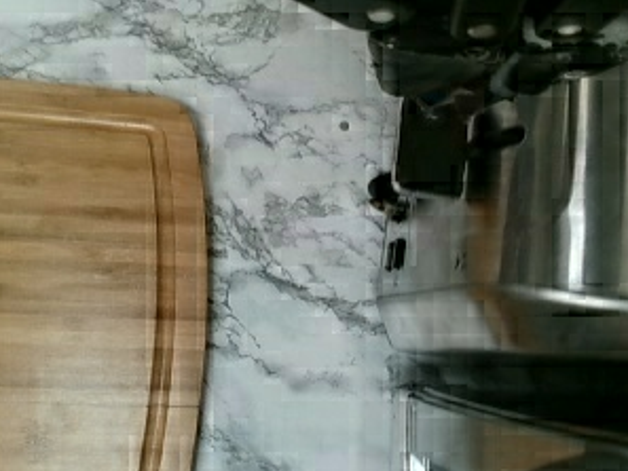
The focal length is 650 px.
1. How much distance separates the camera from the point at (x=7, y=425)? Roughly is fine.
around 33 cm
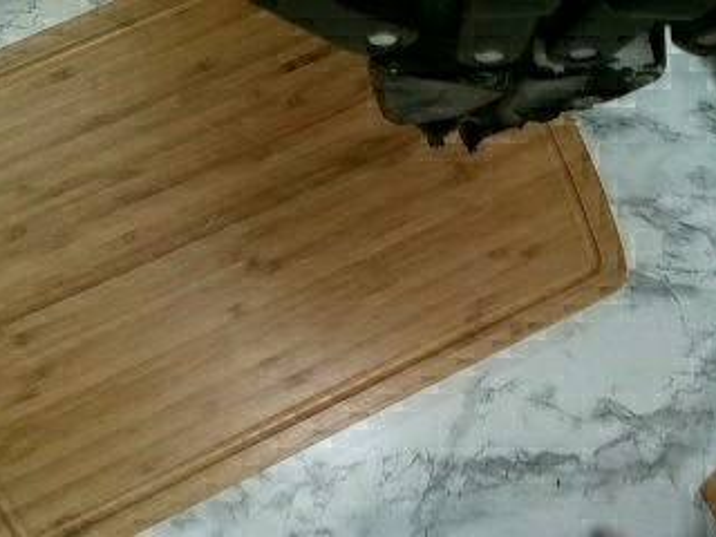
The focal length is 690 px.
2. How much distance separates the camera from the point at (x=424, y=300)? Roughly is fine.
around 41 cm
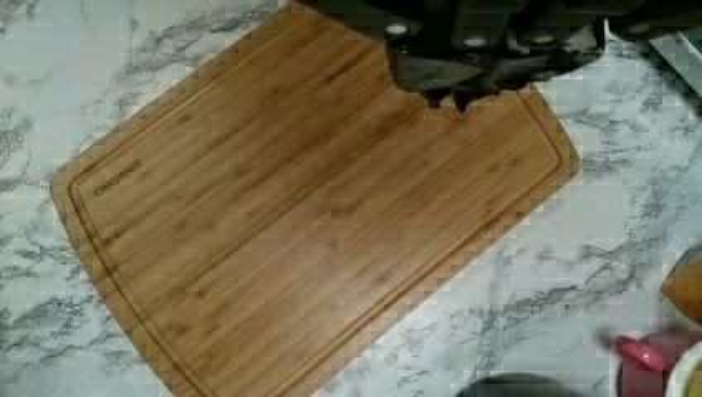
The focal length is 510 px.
3. How much distance separates the camera from the point at (x=235, y=341)? Roughly is fine.
around 43 cm
